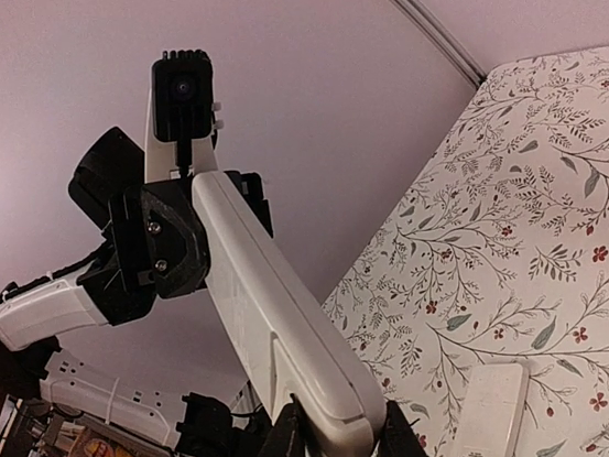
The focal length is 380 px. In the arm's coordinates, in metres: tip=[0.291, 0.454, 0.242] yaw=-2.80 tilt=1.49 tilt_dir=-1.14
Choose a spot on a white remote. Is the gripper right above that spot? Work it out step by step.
White remote: pixel (492, 411)
Spot straight below the gripper: (341, 417)
Gap right in the image ~ -0.049 m, after correcting for the viewing angle (in raw pixels, the point is right of the landing spot)
Gap up in the image ~ 0.095 m
Image right, in the arm's axes = (cos(yaw), sin(yaw)) = (cos(-2.80), sin(-2.80)) = (-0.942, -0.335)
Image up, in the arm's axes = (-sin(yaw), cos(yaw)) = (0.335, -0.942)
Move = gap right * image right + gap up * image up = -0.049 * (-0.942, -0.335) + 0.095 * (0.335, -0.942) = (0.078, -0.073) m
New position = tip + move = (0.291, 0.454) + (0.078, -0.073) = (0.369, 0.381) m
Length of the move = sqrt(0.078**2 + (-0.073)**2) = 0.107 m
Lined up (within 0.02 m)? 0.107 >= 0.02, so no
